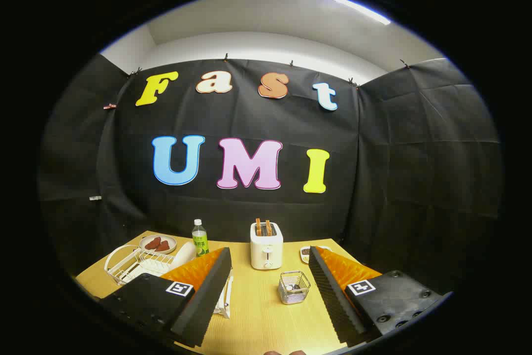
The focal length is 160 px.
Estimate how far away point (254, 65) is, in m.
0.803
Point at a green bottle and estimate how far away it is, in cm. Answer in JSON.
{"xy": [200, 238], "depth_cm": 54.4}
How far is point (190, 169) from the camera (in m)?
0.745
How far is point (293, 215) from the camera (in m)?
0.911
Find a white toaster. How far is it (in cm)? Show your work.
Location: (266, 245)
Opposite edges: (249, 244), (283, 244)
Apparent size = 283 - 249 = 34 px
Actual size ≈ 11.8 cm
Depth = focal length * actual size / apparent size = 160 * 11.8 / 34 = 55.5 cm
